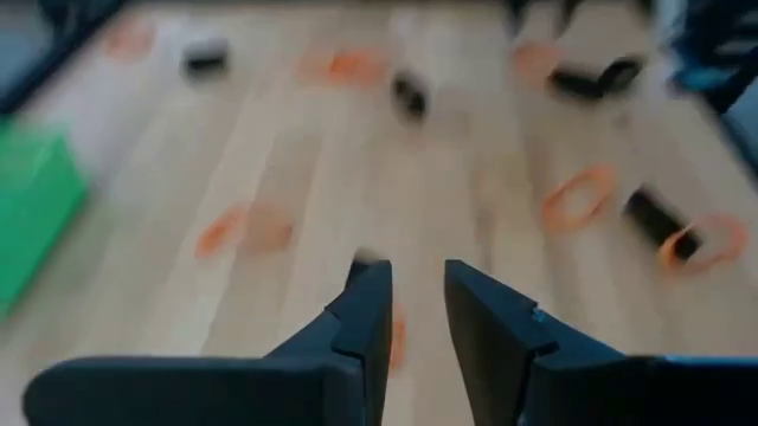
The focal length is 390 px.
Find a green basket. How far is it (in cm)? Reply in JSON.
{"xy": [43, 188], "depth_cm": 29.2}
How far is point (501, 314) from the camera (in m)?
0.072
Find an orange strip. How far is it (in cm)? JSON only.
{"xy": [725, 220], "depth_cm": 29.7}
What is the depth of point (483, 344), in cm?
7.6
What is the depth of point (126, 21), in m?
0.536
